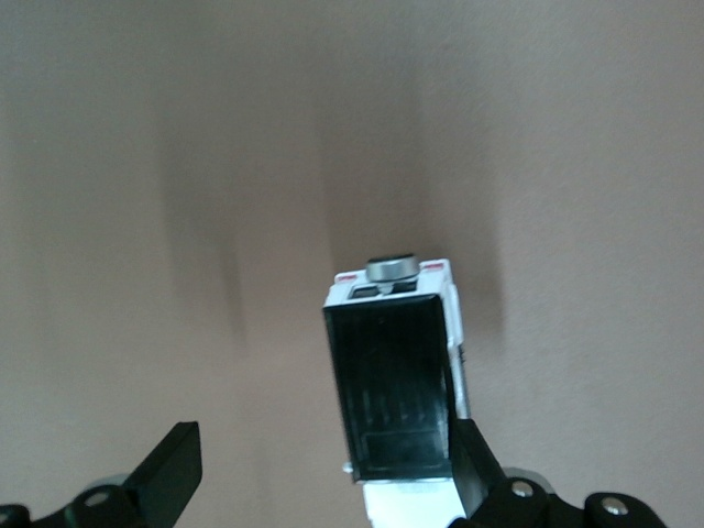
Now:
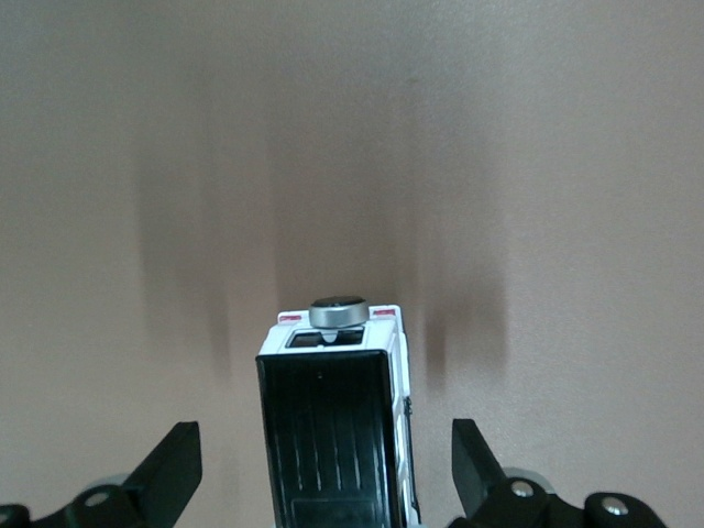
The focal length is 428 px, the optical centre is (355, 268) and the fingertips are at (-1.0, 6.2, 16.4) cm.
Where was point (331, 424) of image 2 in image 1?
[393, 364]
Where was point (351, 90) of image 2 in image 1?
[388, 62]
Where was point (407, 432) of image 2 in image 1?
[462, 375]
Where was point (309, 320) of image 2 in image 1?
[366, 276]
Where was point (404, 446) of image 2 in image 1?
[460, 385]
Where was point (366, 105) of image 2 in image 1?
[404, 74]
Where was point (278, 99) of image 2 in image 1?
[321, 77]
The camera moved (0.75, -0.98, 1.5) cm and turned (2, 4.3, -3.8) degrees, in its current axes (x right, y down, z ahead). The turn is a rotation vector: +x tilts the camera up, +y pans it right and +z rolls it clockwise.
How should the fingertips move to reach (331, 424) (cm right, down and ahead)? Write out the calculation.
In image 1: (393, 364)
Lens distortion: small
Corrected for the turn = (393, 364) rotated by (-2, -4.3, 3.8) degrees = (354, 381)
Shift in y = 381 - 424 = -43 px
Pixels from centre = 381 - 268 = 113 px
Depth = (focal length * move down - pixels from centre * move ahead) / shift = (428 * (-0.98) - 113 * 1.5) / (-43) = (-419.44 - 169.5) / (-43) = -588.94 / (-43) = 13.7 cm
Right of the camera = (x - centre x) * depth / focal length = (331 - 355) * 13.7 / 428 = -0.8 cm
Down from the camera = (y - centre y) * depth / focal length = (424 - 268) * 13.7 / 428 = 5.0 cm
From the fingertips = (right, down, depth) - fingertips = (-0.8, 5.0, 13.7) - (-1.0, 6.2, 16.4) = (0.2, -1.2, -2.7) cm
Between the fingers? maybe
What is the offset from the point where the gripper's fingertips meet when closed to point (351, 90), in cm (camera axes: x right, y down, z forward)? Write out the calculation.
In image 1: (388, 62)
Lens distortion: small
Corrected for the turn = (388, 62) rotated by (-2, -4.3, 3.8) degrees = (368, 82)
Shift in x = 368 - 351 = 17 px
Pixels from centre = 368 - 355 = 13 px
Depth = (focal length * move right - pixels from centre * move ahead) / shift = (428 * 0.75 - 13 * 1.5) / 17 = (321 - 19.5) / 17 = 301.5 / 17 = 17.7 cm
Right of the camera = (x - centre x) * depth / focal length = (351 - 355) * 17.7 / 428 = -0.2 cm
Down from the camera = (y - centre y) * depth / focal length = (90 - 268) * 17.7 / 428 = -7.4 cm
From the fingertips = (right, down, depth) - fingertips = (-0.2, -7.4, 17.7) - (-1.0, 6.2, 16.4) = (0.8, -13.6, 1.3) cm
Between the fingers? no
